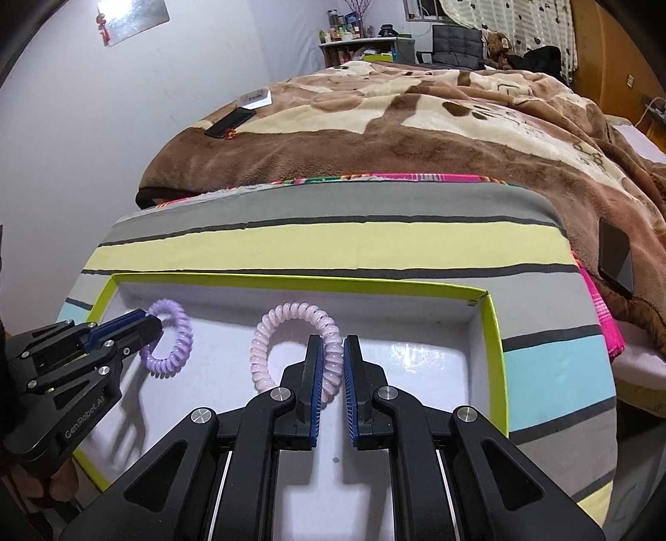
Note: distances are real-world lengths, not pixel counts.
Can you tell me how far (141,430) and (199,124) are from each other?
0.831m

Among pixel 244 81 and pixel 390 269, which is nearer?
pixel 390 269

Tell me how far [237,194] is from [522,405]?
0.966 feet

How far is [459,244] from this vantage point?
0.164 meters

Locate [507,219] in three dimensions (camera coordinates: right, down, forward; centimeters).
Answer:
(14.0, -4.2, 16.9)

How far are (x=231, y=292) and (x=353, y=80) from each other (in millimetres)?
919

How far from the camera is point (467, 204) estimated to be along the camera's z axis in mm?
185

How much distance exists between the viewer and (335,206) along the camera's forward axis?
0.672 ft

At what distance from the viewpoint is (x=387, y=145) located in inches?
15.83

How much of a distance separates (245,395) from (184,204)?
252mm

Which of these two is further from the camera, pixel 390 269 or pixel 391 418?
pixel 390 269

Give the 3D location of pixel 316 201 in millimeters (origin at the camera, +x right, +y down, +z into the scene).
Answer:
(-14, -58, 213)

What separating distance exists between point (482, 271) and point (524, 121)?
66.0cm

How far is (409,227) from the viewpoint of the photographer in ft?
0.589

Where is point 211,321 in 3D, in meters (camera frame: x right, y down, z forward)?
(-0.081, 0.033, 0.154)

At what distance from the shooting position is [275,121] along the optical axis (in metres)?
0.583

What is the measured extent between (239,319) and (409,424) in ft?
0.398

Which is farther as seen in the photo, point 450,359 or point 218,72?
point 218,72

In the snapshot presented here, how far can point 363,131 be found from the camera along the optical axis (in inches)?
18.27

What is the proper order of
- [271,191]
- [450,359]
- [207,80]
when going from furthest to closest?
[207,80]
[271,191]
[450,359]

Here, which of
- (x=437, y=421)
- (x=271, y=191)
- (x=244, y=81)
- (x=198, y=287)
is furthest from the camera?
(x=244, y=81)

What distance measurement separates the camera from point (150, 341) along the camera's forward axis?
0.455 feet

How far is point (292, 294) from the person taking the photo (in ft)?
0.437
